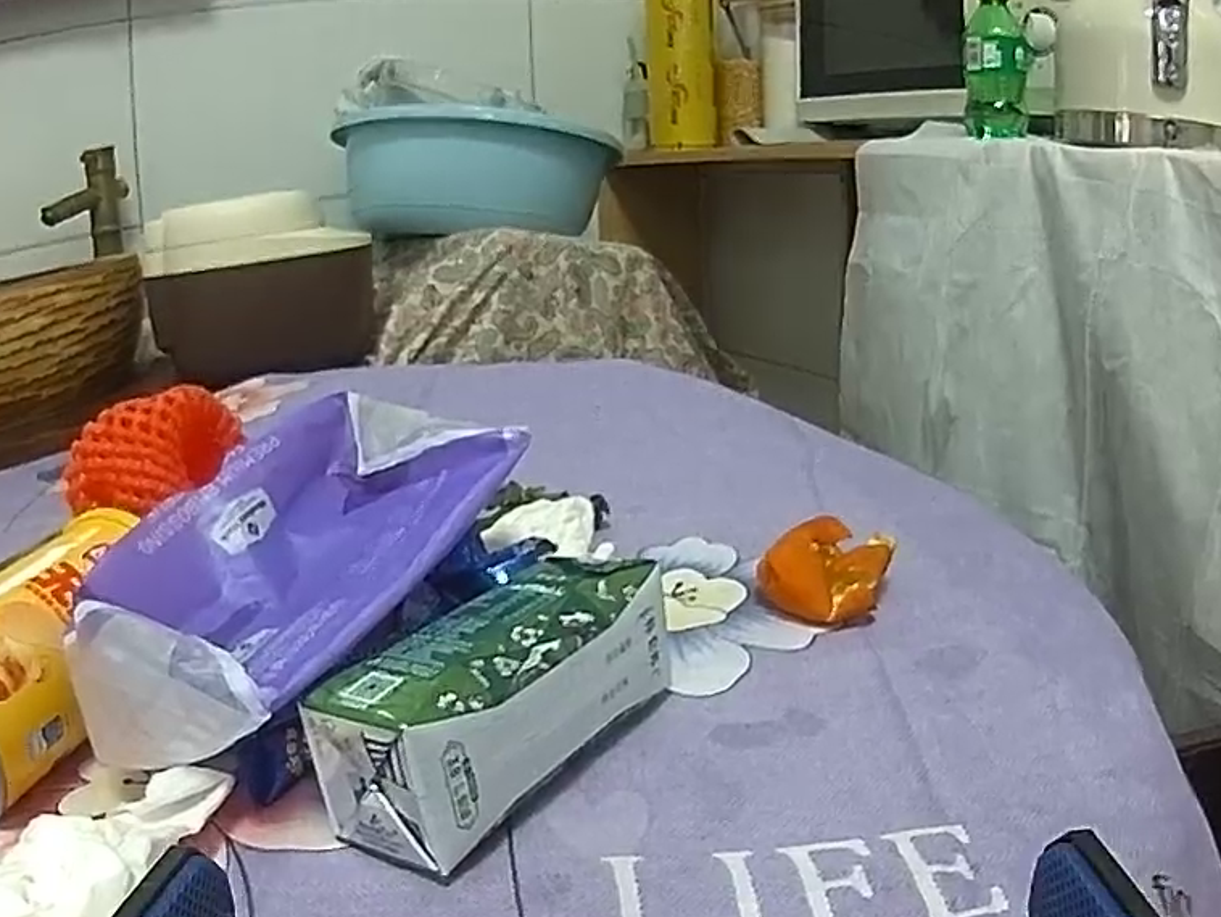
A crop window starts centred on the image; to move it farther from the orange peel, should it slide right or left?
left
If the left and right halves of the photo were swapped, would the orange peel end up in the left half?
yes
Should someone behind the camera, looking the same way, grab the microwave at (938, 18) with their left or right hand to avoid reaching across their body?
right
